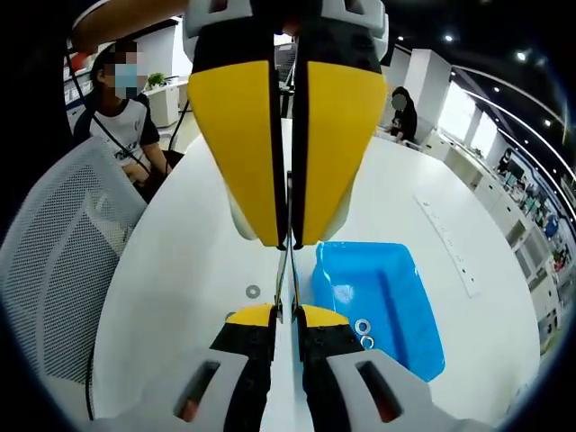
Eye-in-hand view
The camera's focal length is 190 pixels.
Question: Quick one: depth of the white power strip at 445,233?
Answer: 326 millimetres

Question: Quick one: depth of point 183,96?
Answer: 2783 millimetres

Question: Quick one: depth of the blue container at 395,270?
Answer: 211 millimetres

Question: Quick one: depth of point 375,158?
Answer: 532 millimetres

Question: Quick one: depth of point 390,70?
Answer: 2725 millimetres

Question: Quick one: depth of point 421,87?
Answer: 2390 millimetres

